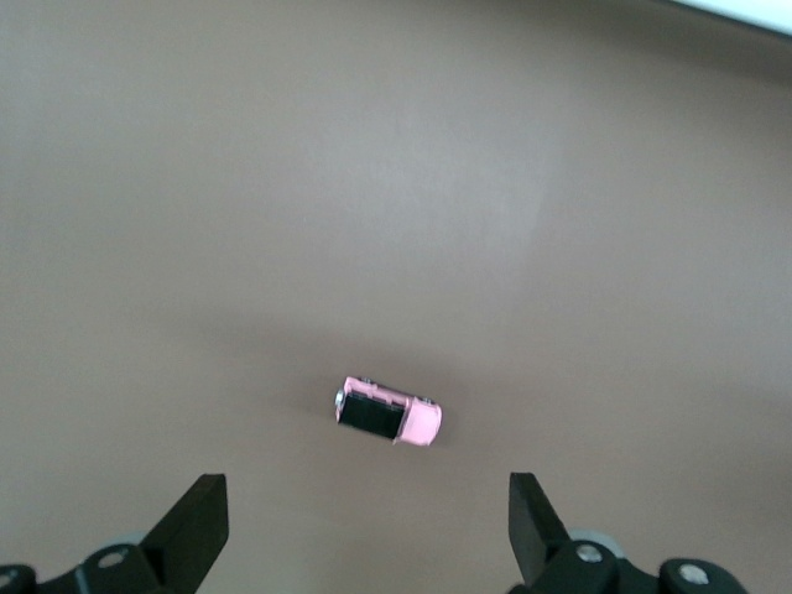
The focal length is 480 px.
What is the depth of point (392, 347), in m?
0.60
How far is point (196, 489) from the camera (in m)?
0.15
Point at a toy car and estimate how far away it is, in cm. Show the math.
Position in the image: (369, 407)
Opposite edges: (336, 395), (438, 429)
Size in pixels = sqrt((438 - 336)^2 + (429 - 395)^2) = 108 px
Real size ≈ 13.1 cm
Depth = focal length * real size / size in pixels = 480 * 13.1 / 108 = 58.2 cm
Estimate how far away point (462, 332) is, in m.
0.60
